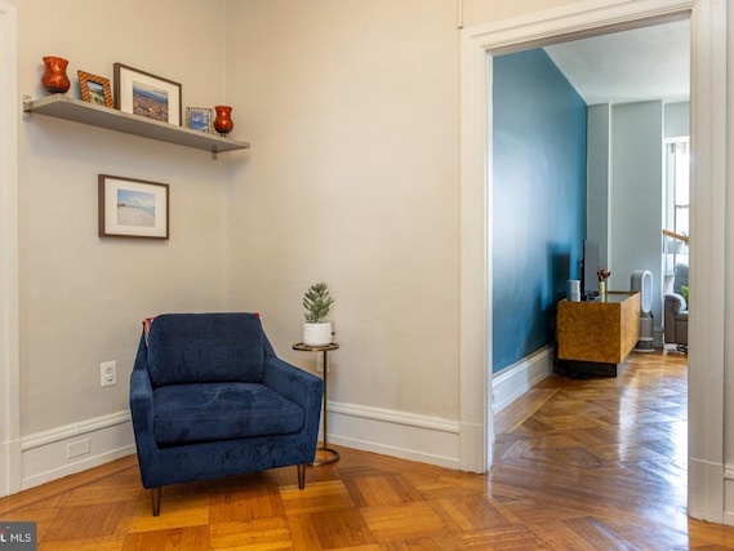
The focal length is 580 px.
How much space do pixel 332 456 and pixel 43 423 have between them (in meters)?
1.39

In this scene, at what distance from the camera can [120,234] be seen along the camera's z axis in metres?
2.98

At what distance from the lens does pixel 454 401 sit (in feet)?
9.47

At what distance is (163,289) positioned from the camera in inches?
128

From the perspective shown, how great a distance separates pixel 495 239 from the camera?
4027 millimetres

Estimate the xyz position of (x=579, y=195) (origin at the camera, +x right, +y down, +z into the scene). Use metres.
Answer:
(2.49, -0.94, 6.77)

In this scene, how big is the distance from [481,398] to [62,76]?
2445mm

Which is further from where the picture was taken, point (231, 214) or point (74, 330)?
point (231, 214)

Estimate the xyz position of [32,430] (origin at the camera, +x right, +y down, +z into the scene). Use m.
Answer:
(-1.52, 0.70, 2.60)

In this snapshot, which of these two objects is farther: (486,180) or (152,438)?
(486,180)

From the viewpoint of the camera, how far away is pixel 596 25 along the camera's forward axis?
251 cm

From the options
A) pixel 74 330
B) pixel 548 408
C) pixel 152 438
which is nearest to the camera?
pixel 152 438

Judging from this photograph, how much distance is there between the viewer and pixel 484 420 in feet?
9.26

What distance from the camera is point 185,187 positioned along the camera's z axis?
336 centimetres

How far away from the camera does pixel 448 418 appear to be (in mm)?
2900

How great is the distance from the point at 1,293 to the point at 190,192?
1.20 metres

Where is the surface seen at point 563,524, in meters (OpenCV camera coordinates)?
(0.77, 0.97, 2.26)

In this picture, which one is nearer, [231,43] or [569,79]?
[231,43]

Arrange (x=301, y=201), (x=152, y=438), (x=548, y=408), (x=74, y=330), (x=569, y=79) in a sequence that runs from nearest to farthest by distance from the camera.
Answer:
(x=152, y=438) < (x=74, y=330) < (x=301, y=201) < (x=548, y=408) < (x=569, y=79)

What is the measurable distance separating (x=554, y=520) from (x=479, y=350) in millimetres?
821

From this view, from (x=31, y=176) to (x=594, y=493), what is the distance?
2894 mm

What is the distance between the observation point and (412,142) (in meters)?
2.97

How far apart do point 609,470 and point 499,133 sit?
2.31 metres
